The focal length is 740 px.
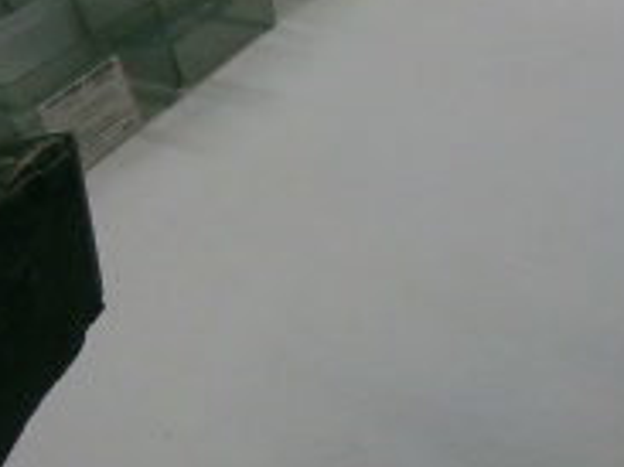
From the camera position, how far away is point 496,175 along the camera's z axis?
8.73 inches

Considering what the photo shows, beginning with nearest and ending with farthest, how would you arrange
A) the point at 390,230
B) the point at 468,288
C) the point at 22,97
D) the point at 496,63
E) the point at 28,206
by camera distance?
the point at 28,206, the point at 468,288, the point at 390,230, the point at 22,97, the point at 496,63

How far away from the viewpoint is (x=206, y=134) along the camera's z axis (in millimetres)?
274

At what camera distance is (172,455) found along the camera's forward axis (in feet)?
0.575

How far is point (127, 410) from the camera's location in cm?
18.7

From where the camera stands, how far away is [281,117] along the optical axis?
0.273 meters

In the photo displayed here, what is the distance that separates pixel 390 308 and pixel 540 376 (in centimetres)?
4.3

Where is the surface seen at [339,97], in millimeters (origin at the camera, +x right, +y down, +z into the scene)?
(11, -51, 274)

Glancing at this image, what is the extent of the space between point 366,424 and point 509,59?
16.1 centimetres

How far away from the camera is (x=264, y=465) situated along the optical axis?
16.7 centimetres

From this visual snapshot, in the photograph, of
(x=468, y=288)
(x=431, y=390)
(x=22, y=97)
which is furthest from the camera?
(x=22, y=97)

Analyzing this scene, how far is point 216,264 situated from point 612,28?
0.176 metres

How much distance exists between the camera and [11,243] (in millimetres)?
79

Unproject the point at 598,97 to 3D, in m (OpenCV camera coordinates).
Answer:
(0.098, -0.046, 0.240)

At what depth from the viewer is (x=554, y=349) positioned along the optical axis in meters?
0.171

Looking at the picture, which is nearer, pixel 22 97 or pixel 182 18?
pixel 22 97

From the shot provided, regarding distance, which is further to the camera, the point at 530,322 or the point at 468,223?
the point at 468,223

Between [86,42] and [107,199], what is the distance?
2.06 inches

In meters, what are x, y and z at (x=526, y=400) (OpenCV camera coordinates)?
(0.048, 0.037, 0.163)

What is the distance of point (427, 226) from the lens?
0.211 m

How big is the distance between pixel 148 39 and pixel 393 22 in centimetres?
10.3

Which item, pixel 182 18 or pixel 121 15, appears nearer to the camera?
pixel 121 15

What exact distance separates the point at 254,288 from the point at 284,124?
3.16 inches
